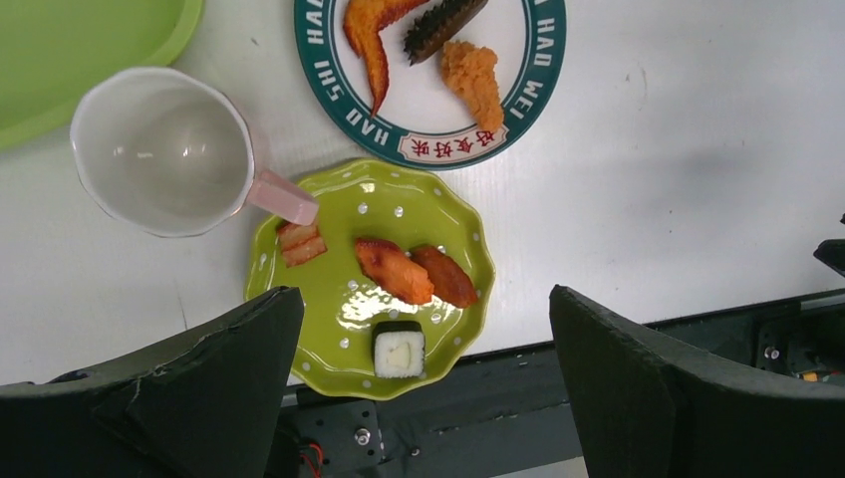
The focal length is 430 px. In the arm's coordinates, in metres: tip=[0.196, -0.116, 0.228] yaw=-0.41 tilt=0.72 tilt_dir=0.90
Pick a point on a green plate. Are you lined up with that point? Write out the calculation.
Green plate: at (386, 201)
Where the gripper would land, going straight down: (370, 220)
Offset right in the image: about 0.013 m
Offset up in the image: about 0.015 m
Image right, in the arm's axes = (cos(yaw), sin(yaw)) = (cos(-0.41), sin(-0.41)) = (0.917, -0.399)
Image up, in the arm's axes = (-sin(yaw), cos(yaw)) = (0.399, 0.917)
Move = offset right * image right + offset up * image up = 0.013 * (0.917, -0.399) + 0.015 * (0.399, 0.917) = (0.018, 0.009) m
Target = tip + move = (0.196, -0.116) + (0.018, 0.009) = (0.214, -0.107) m
Length of the move = sqrt(0.018^2 + 0.009^2) = 0.02012 m
Lined up (within 0.02 m)? 0.02012 >= 0.02, so no
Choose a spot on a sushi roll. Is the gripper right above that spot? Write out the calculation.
Sushi roll: at (397, 336)
Where the gripper would land, going straight down: (370, 220)
Offset right in the image: about 0.017 m
Offset up in the image: about -0.089 m
Image right, in the arm's axes = (cos(yaw), sin(yaw)) = (cos(-0.41), sin(-0.41)) = (0.917, -0.399)
Image up, in the arm's axes = (-sin(yaw), cos(yaw)) = (0.399, 0.917)
Move = offset right * image right + offset up * image up = 0.017 * (0.917, -0.399) + (-0.089) * (0.399, 0.917) = (-0.020, -0.088) m
Target = tip + move = (0.196, -0.116) + (-0.020, -0.088) = (0.176, -0.204) m
Length of the move = sqrt((-0.020)^2 + (-0.088)^2) = 0.090 m
Lined up (within 0.02 m)? 0.090 >= 0.02, so no
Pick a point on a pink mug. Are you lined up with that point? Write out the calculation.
Pink mug: at (171, 153)
Where the gripper would land, going straight down: (370, 220)
Offset right in the image: about -0.133 m
Offset up in the image: about 0.052 m
Image right, in the arm's axes = (cos(yaw), sin(yaw)) = (cos(-0.41), sin(-0.41)) = (0.917, -0.399)
Image up, in the arm's axes = (-sin(yaw), cos(yaw)) = (0.399, 0.917)
Move = offset right * image right + offset up * image up = -0.133 * (0.917, -0.399) + 0.052 * (0.399, 0.917) = (-0.101, 0.101) m
Target = tip + move = (0.196, -0.116) + (-0.101, 0.101) = (0.095, -0.015) m
Length of the move = sqrt((-0.101)^2 + 0.101^2) = 0.143 m
Lined up (within 0.02 m)? 0.143 >= 0.02, so no
